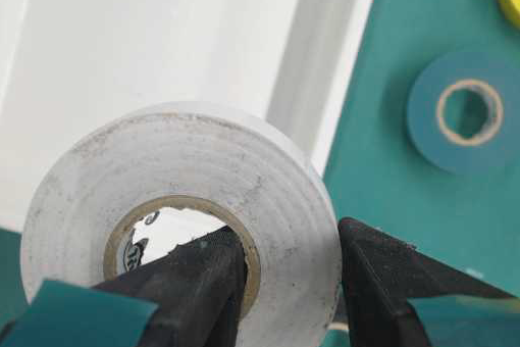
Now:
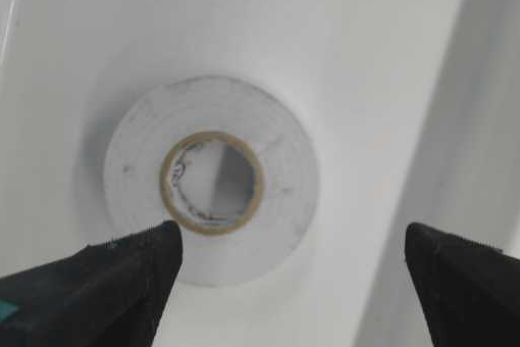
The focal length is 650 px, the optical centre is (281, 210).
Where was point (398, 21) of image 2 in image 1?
out of view
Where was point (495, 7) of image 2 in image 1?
out of view
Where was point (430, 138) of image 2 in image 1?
[300, 17]
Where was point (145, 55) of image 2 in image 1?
out of view
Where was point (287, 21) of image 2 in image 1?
out of view
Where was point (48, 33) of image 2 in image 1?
out of view
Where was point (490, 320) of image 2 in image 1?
on the gripper
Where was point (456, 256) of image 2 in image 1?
on the gripper
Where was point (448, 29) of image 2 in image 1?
out of view
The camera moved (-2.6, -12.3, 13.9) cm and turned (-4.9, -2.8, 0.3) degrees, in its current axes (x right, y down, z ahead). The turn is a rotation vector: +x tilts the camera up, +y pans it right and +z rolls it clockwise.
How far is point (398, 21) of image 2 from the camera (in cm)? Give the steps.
Same point in image 1: out of view, so can't triangulate
Estimated depth ~ 23.4 cm
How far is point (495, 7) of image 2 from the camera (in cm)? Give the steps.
Same point in image 1: out of view, so can't triangulate
Estimated depth ~ 23.3 cm
